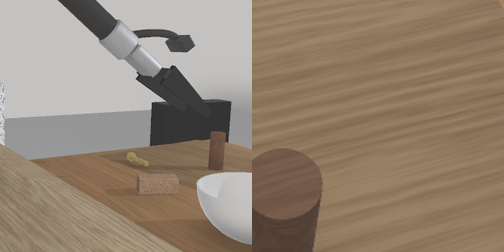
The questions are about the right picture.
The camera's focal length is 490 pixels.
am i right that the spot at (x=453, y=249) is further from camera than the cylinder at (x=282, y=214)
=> Yes
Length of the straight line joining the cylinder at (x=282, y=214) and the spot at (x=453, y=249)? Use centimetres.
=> The distance from the cylinder at (x=282, y=214) to the spot at (x=453, y=249) is 11.1 cm.
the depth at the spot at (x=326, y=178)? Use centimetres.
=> Measured from the camera, the spot at (x=326, y=178) is 25.8 cm away.
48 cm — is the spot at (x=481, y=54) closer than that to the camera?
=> Yes
